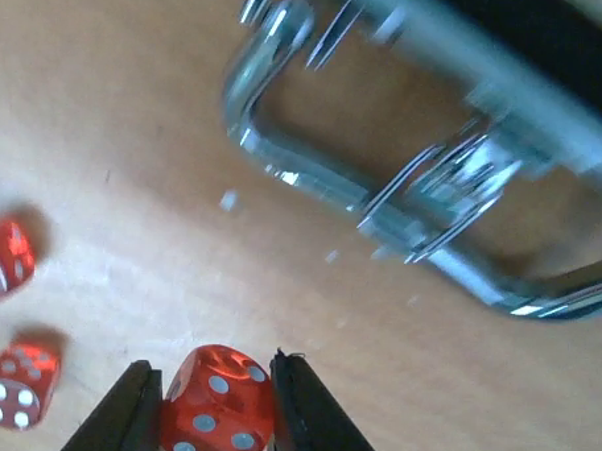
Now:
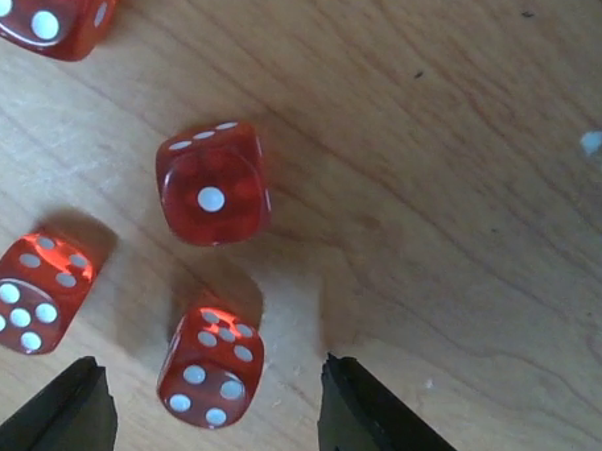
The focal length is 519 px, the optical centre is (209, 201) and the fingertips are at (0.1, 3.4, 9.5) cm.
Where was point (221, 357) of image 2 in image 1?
[19, 379]
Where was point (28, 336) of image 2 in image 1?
out of view
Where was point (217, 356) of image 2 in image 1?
[15, 379]
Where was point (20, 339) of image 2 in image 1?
out of view
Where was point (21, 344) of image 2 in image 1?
out of view
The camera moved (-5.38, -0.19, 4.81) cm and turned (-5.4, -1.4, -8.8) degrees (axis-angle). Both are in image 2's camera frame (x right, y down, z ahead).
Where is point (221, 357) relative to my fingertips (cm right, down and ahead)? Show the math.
Match in image 1: (19, 379)
Lens distortion: small
Corrected for the turn = (19, 379) rotated by (5.4, 1.4, 8.8) degrees = (17, 296)
Disparity in x = 17 − 221 = -204 px
Pixels from centre = 17 − 209 = -192 px
Depth = (focal length × move right − pixels from centre × move ahead) / disparity = (519 × (-5.38) − (-192) × 4.81) / (-204) = (-2792.22 − (-923.52)) / (-204) = -1868.7 / (-204) = 9.2 cm
Right of the camera = (x − centre x) × depth / focal length = (221 − 209) × 9.2 / 519 = 0.2 cm
Down from the camera = (y − centre y) × depth / focal length = (357 − 201) × 9.2 / 519 = 2.8 cm
From the fingertips = (right, down, depth) − fingertips = (0.2, 2.8, 9.2) − (0.1, 3.4, 9.5) = (0.1, -0.6, -0.3) cm
Is that point where the fingertips would close? yes
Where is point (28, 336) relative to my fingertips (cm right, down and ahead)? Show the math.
Match in image 1: out of view, so can't triangulate
Depth by eye ≈ 8.9 cm
Right of the camera = (x − centre x) × depth / focal length = (28 − 209) × 8.9 / 519 = -3.1 cm
Down from the camera = (y − centre y) × depth / focal length = (336 − 201) × 8.9 / 519 = 2.3 cm
From the fingertips = (right, down, depth) − fingertips = (-3.1, 2.3, 8.9) − (0.1, 3.4, 9.5) = (-3.2, -1.1, -0.6) cm
Is that point where the fingertips would close? maybe
